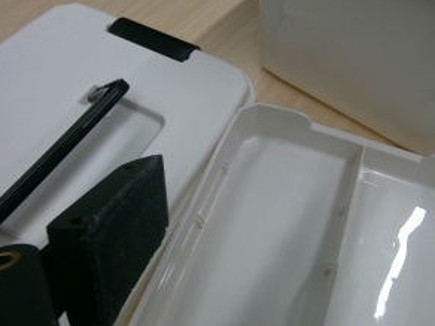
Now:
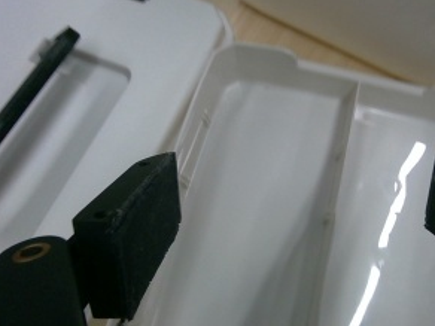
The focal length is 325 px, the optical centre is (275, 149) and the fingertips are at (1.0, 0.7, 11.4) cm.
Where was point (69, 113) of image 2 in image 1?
[105, 151]
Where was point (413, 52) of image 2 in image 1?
[413, 124]
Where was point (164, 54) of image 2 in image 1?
[195, 107]
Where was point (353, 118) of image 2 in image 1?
[358, 177]
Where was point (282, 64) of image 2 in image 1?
[297, 125]
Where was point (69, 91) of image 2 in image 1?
[109, 131]
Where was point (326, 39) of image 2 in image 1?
[337, 106]
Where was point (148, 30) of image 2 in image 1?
[183, 86]
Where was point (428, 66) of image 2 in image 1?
[425, 137]
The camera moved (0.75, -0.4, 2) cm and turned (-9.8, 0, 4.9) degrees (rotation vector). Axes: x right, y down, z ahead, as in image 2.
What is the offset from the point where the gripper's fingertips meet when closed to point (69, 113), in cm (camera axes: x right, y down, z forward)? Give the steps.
Match in image 1: (105, 151)
Lens distortion: small
Corrected for the turn = (105, 151) rotated by (9.8, 0, -4.9) degrees = (102, 110)
Parallax in x = 102 - 69 = 33 px
Pixels from centre = 102 - 275 = -173 px
Depth = (focal length * move right - pixels from centre * move ahead) / parallax = (325 * 0.75 - (-173) * 2) / 33 = (243.75 - (-346)) / 33 = 589.75 / 33 = 17.9 cm
Right of the camera ~ -11.5 cm
Down from the camera ~ -2.0 cm
From the fingertips = (right, down, depth) - fingertips = (-11.5, -2.0, 17.9) - (1.0, 0.7, 11.4) = (-12.5, -2.7, 6.5) cm
Would the fingertips close on that exact spot? no
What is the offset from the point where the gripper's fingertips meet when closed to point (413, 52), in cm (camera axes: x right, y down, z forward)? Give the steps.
Match in image 1: (413, 124)
Lens distortion: small
Corrected for the turn = (413, 124) rotated by (9.8, 0, -4.9) degrees = (412, 55)
Parallax in y = 55 - 52 = 3 px, too small to triangulate
Depth ~ 18.4 cm
Right of the camera = (x - centre x) * depth / focal length = (413 - 275) * 18.4 / 325 = 7.8 cm
Down from the camera = (y - centre y) * depth / focal length = (52 - 149) * 18.4 / 325 = -5.5 cm
From the fingertips = (right, down, depth) - fingertips = (7.8, -5.5, 18.4) - (1.0, 0.7, 11.4) = (6.8, -6.2, 7.0) cm
Would the fingertips close on that exact spot? no
